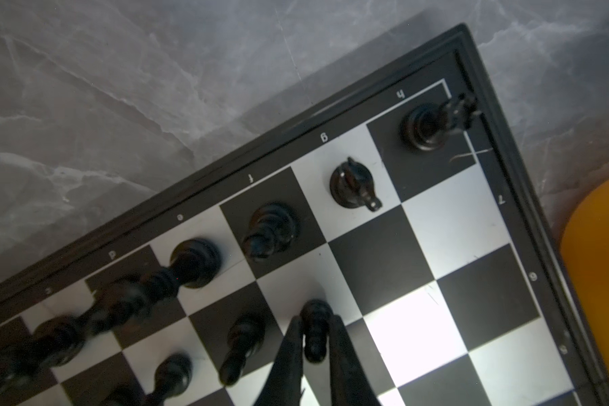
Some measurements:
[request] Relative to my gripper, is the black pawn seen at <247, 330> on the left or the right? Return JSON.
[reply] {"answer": "left"}
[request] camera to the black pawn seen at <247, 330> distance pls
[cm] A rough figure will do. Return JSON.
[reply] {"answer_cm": 10}
